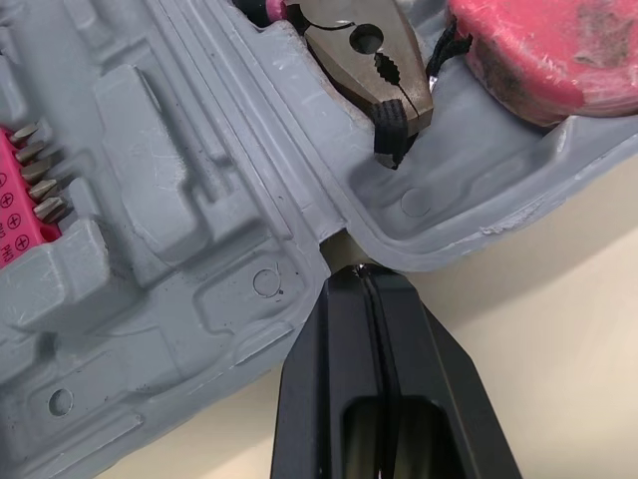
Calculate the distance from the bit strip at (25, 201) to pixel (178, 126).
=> 5 cm
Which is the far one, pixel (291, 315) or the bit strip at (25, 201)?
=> the bit strip at (25, 201)
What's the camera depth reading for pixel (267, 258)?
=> 11 cm
